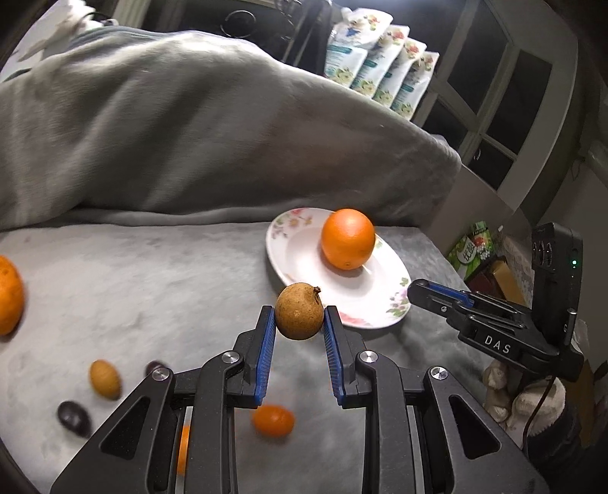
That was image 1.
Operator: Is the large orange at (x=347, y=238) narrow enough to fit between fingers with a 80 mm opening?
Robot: Yes.
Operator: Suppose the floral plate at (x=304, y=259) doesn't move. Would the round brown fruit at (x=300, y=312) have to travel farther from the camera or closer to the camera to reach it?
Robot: farther
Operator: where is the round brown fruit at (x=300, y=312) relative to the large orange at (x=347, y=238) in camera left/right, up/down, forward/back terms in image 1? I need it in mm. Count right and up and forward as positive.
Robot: -50, -43, -133
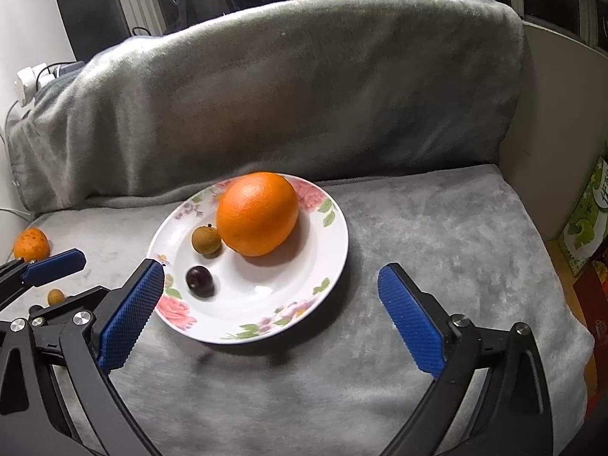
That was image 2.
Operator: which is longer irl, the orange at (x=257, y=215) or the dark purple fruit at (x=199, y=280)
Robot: orange
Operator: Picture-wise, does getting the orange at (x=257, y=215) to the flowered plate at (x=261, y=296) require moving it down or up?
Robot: down
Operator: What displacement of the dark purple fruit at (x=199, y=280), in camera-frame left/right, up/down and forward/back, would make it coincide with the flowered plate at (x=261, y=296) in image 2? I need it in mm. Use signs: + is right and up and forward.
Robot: 51, -10, -3
